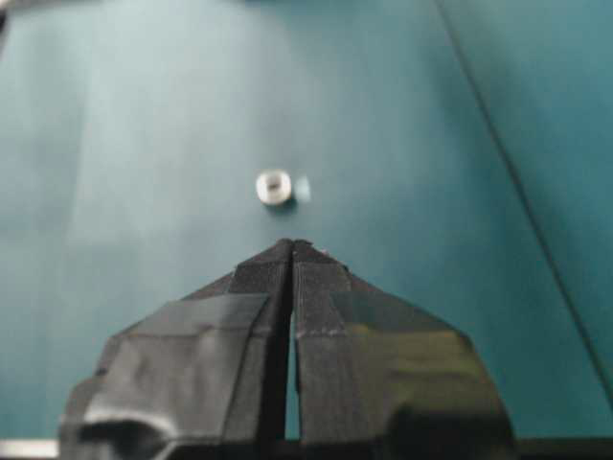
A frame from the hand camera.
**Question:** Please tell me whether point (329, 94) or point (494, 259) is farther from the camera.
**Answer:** Point (329, 94).

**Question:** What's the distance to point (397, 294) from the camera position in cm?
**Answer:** Roughly 40.3 centimetres.

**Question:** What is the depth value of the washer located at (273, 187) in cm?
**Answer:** Roughly 47.1 centimetres.

